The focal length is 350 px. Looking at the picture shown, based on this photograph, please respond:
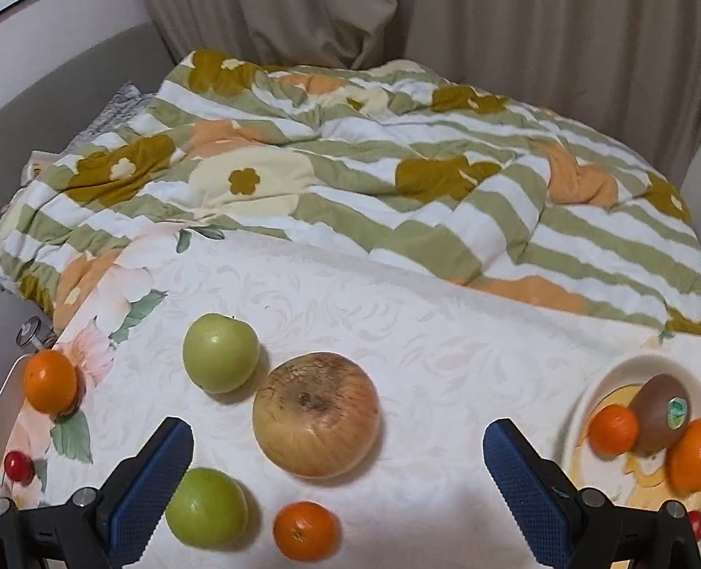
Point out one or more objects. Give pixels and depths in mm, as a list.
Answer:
- green apple (206, 508): 144 mm
- brownish apple (316, 414): 161 mm
- small mandarin (307, 530): 150 mm

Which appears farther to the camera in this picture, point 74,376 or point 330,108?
point 330,108

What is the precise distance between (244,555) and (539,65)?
139.3 centimetres

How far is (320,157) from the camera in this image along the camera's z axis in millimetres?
676

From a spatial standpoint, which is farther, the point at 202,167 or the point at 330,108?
the point at 330,108

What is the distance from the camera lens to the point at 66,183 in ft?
2.204

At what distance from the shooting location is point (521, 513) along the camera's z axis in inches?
2.85

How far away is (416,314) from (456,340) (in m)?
0.038

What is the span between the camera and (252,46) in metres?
1.116

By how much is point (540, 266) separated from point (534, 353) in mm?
350

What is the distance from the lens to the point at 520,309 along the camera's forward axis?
27.2 centimetres

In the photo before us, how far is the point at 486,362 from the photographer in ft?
0.773

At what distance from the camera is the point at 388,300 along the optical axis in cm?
27.4

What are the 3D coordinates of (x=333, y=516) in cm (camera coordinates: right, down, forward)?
(-0.9, 14.0, 17.8)

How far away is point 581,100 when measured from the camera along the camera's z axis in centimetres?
91.2

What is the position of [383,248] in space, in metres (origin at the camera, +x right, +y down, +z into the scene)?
(0.046, -0.051, 0.488)

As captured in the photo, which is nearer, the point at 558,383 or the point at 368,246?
the point at 558,383

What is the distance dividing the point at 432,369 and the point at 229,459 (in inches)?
6.07
